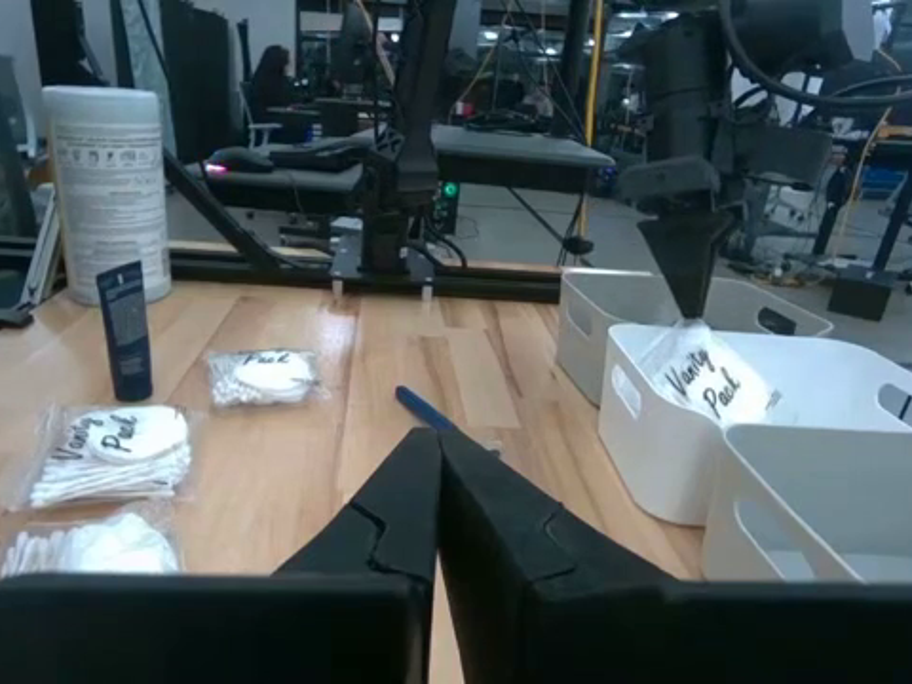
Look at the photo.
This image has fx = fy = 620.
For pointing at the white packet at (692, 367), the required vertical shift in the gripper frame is down.
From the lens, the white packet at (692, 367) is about 0.432 m away.
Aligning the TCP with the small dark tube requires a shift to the left.
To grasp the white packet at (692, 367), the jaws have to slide right.
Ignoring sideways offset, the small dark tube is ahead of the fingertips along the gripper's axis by 0.326 m.
